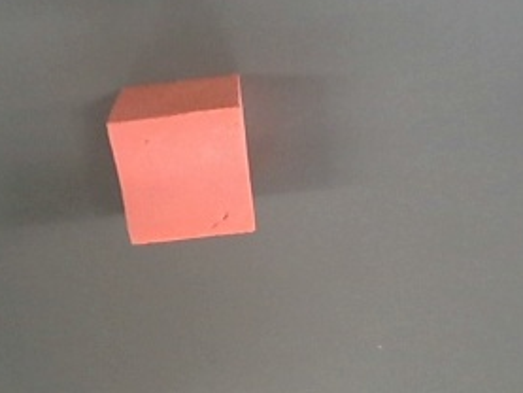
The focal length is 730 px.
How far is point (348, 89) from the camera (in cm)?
37.8
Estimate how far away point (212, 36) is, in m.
0.370
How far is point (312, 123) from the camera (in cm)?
38.6
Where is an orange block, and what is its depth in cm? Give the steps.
Pixel: (180, 161)
Endpoints: (115, 167), (247, 153)
Size in pixels = √((247 − 115)² + (167 − 153)²) = 133 px
Actual size ≈ 6.0 cm
Depth = focal length × actual size ÷ size in pixels = 730 × 6.0 ÷ 133 = 32.9 cm
